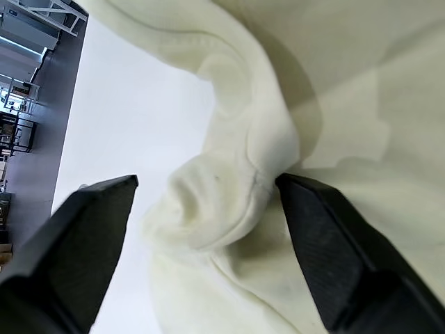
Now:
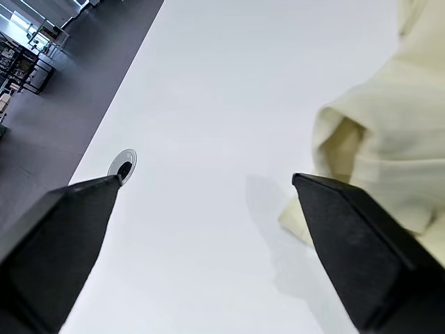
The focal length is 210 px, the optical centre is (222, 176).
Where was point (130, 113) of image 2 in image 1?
[84, 144]
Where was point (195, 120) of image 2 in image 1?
[133, 132]
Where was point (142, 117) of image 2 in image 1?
[93, 145]
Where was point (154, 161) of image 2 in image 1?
hidden
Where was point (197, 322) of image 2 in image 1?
out of view
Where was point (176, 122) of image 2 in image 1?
[119, 140]
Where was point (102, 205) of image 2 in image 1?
on the gripper
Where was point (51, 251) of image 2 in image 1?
on the gripper
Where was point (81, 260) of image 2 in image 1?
on the gripper
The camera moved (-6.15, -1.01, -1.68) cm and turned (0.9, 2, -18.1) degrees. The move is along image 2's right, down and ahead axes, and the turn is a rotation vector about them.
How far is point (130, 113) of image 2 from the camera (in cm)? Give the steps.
Same point in image 1: (84, 144)
Lens distortion: small
Without the rotation = (84, 144) rotated by (-0.9, -2, 18.1) degrees = (91, 103)
Disparity in x = 91 - 130 = -39 px
Pixels from centre = 91 - 222 = -131 px
Depth = (focal length * move right - pixels from centre * move ahead) / disparity = (210 * (-6.15) - (-131) * (-1.68)) / (-39) = (-1291.5 - 220.08) / (-39) = -1511.58 / (-39) = 38.8 cm
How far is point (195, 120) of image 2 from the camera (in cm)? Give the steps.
Same point in image 1: (133, 132)
Lens distortion: small
Without the rotation = (133, 132) rotated by (-0.9, -2, 18.1) degrees = (143, 108)
Disparity in x = 143 - 195 = -52 px
Pixels from centre = 143 - 222 = -79 px
Depth = (focal length * move right - pixels from centre * move ahead) / disparity = (210 * (-6.15) - (-79) * (-1.68)) / (-52) = (-1291.5 - 132.72) / (-52) = -1424.22 / (-52) = 27.4 cm
